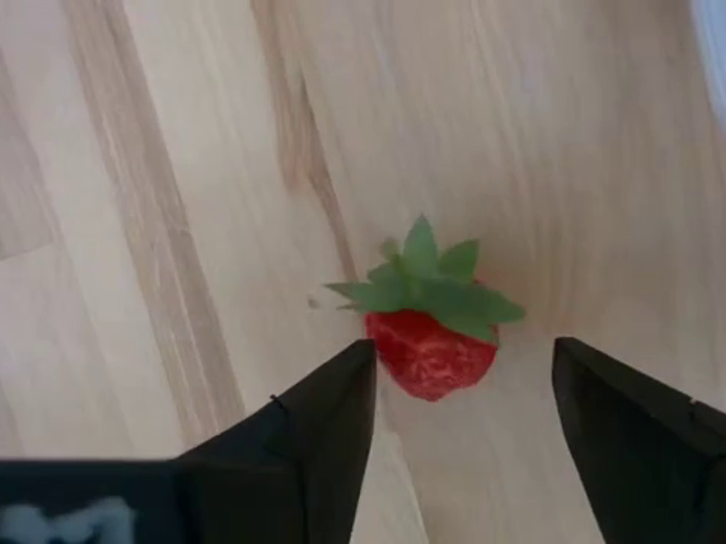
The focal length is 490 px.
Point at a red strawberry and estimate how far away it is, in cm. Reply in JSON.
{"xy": [433, 346], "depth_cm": 10.8}
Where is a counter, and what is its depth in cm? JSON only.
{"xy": [144, 198], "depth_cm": 14.6}
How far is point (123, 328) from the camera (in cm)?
15.5
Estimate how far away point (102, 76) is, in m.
0.14
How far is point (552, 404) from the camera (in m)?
0.13
